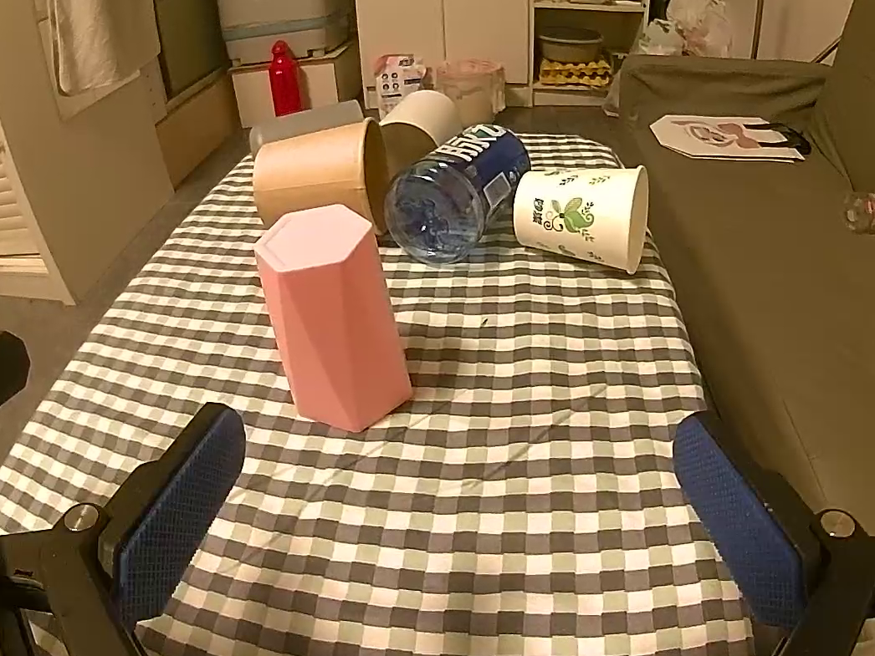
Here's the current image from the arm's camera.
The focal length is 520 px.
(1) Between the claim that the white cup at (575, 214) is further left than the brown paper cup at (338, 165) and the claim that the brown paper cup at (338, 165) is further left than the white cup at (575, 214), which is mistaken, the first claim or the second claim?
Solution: The first claim
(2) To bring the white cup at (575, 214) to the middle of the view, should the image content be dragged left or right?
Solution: Left
